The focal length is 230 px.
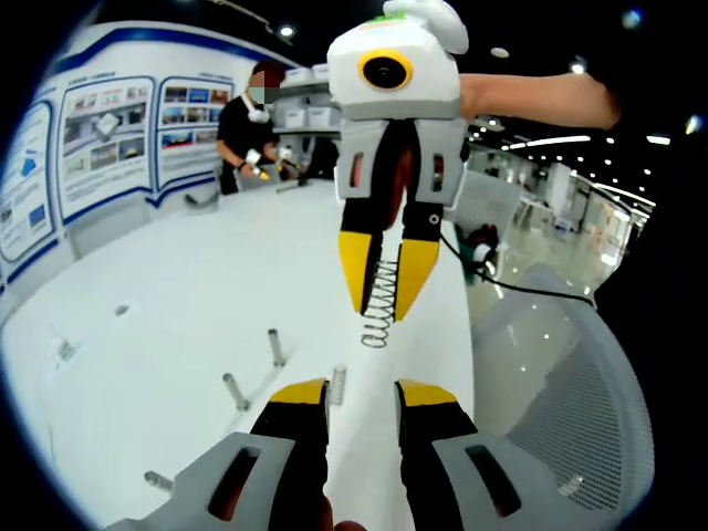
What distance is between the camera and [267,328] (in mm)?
317

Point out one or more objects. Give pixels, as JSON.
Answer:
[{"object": "spring", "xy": [378, 309]}]

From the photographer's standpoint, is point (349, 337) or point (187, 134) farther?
point (187, 134)

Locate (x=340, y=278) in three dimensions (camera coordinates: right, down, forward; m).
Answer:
(-0.035, 0.015, 0.460)

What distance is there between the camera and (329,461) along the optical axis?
0.538 feet

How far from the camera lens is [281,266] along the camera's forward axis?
479 mm

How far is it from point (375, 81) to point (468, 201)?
1.248m

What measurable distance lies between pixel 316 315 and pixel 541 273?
347 mm

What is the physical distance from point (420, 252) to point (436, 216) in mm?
22

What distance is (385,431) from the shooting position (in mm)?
198

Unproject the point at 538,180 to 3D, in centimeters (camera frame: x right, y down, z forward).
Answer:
(443.0, -221.1, 421.6)

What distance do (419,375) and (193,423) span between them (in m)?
0.275

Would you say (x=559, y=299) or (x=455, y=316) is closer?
(x=559, y=299)

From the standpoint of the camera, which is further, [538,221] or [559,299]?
[538,221]

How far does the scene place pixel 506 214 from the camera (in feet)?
3.409

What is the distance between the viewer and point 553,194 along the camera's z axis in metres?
3.916

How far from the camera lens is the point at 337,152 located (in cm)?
219.4

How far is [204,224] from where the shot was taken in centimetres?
69.3
